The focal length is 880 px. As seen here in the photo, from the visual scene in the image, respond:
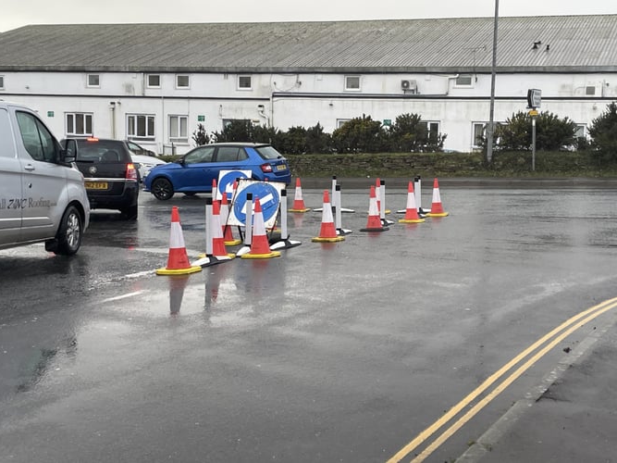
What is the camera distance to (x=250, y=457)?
500cm

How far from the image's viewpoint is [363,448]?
515 cm

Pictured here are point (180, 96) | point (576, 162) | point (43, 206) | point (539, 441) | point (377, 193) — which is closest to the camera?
point (539, 441)

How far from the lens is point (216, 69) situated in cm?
4536

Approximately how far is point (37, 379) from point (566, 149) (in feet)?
102

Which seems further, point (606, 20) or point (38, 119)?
point (606, 20)

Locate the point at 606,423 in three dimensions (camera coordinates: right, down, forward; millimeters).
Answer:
(1881, 1212, 5603)

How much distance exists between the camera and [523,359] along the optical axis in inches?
283

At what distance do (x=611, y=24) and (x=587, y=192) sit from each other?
91.0ft

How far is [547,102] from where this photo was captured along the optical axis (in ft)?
134

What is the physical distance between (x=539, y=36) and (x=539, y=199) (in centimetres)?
2741

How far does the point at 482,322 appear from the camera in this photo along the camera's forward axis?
8.53 metres

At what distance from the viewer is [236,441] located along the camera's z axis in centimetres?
525

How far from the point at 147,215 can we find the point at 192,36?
36.4 metres

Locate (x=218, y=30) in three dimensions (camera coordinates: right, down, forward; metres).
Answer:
(-5.61, -12.58, 55.22)

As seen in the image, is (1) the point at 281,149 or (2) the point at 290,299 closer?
(2) the point at 290,299

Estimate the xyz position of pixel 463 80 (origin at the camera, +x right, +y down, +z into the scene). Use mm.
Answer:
(7415, -7218, 42272)

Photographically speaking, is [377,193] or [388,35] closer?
[377,193]

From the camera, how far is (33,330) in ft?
26.4

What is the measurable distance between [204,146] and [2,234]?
42.5ft

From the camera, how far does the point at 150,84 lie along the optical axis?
152ft

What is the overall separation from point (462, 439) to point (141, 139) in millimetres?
42412

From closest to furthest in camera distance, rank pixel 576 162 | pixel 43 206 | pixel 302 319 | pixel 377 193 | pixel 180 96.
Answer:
pixel 302 319 → pixel 43 206 → pixel 377 193 → pixel 576 162 → pixel 180 96
